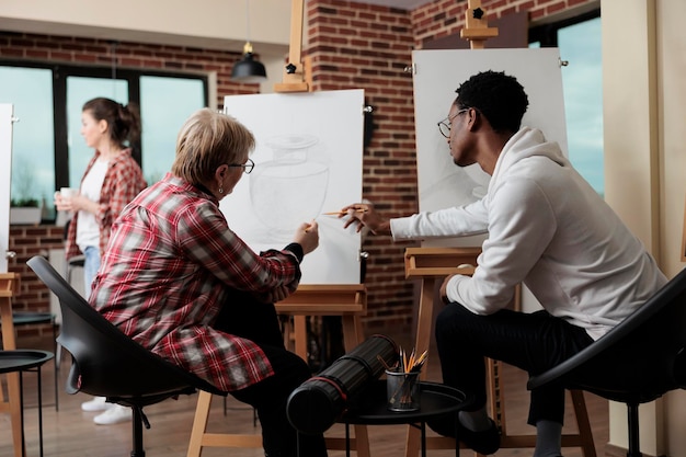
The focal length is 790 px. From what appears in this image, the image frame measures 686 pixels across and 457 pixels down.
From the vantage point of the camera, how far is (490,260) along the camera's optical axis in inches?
78.3

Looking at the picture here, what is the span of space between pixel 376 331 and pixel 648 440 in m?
3.48

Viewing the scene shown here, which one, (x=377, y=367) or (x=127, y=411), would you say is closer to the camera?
(x=377, y=367)

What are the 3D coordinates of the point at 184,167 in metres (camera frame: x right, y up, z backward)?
(-0.43, 0.17, -2.14)

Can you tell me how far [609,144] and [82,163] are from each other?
4910 mm

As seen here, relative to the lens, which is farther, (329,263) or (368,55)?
(368,55)

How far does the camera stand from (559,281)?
6.65 ft

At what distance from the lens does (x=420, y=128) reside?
2.94 metres

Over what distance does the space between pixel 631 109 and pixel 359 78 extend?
346 cm

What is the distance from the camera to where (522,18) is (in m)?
5.16

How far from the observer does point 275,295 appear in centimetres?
220

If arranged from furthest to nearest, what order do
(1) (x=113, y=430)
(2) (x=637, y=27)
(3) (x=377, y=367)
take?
(1) (x=113, y=430)
(2) (x=637, y=27)
(3) (x=377, y=367)

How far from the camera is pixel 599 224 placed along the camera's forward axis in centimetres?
199

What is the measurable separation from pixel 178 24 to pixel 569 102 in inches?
110

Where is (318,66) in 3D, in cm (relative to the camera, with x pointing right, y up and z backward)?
(-18, 121, -593)

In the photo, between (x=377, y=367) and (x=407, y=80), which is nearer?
(x=377, y=367)

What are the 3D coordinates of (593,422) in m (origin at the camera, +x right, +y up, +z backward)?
(1.10, -0.85, -3.48)

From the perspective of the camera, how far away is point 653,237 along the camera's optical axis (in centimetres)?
279

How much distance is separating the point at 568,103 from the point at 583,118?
0.52ft

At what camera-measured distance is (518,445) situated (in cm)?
258

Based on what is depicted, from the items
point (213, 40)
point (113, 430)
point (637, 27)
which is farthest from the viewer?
point (213, 40)

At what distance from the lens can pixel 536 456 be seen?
82.5 inches

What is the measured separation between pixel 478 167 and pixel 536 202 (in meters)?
1.04
